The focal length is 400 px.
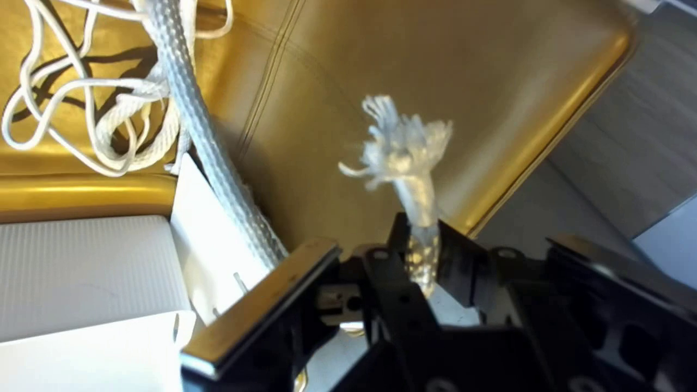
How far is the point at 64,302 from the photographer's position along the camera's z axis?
429 millimetres

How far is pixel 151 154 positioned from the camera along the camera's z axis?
468 millimetres

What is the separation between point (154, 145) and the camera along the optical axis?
46.4 centimetres

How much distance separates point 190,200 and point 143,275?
0.365 feet

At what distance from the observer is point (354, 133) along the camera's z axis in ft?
1.226

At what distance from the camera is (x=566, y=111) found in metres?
0.256

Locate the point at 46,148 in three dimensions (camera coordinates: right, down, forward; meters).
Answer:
(-0.321, -0.051, 0.424)

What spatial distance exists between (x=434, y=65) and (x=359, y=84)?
7.8 centimetres

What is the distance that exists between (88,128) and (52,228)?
153mm

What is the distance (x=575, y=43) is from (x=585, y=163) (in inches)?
39.49

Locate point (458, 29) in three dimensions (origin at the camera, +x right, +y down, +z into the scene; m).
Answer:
(0.081, -0.123, 0.295)

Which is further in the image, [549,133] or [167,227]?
[167,227]

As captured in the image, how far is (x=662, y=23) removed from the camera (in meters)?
0.930

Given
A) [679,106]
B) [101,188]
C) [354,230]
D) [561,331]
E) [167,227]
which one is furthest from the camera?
[679,106]

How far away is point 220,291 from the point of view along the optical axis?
51.3 cm

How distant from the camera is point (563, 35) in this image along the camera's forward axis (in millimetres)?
249

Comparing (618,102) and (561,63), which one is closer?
(561,63)

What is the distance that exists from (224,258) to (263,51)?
0.236 m

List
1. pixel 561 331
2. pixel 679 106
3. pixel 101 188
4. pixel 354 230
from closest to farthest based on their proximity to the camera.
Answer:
pixel 561 331 → pixel 354 230 → pixel 101 188 → pixel 679 106

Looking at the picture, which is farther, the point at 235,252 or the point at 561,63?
the point at 235,252

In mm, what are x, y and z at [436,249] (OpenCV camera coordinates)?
(33, 20, 150)

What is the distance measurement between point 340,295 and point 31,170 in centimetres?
46.8

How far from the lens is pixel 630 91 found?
1.000 metres
